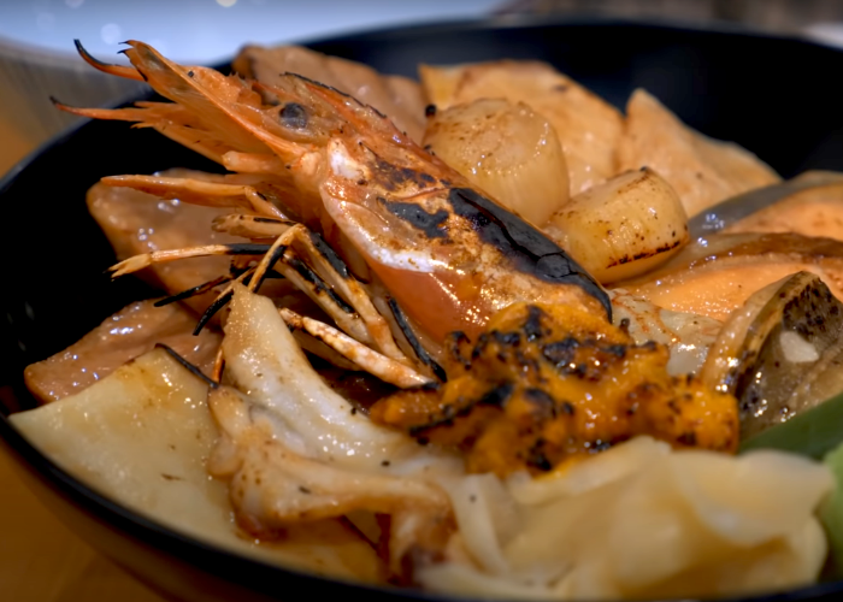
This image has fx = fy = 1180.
What is the distance between the camera and the large shrimp? (Unit: inches)
7.4 inches.

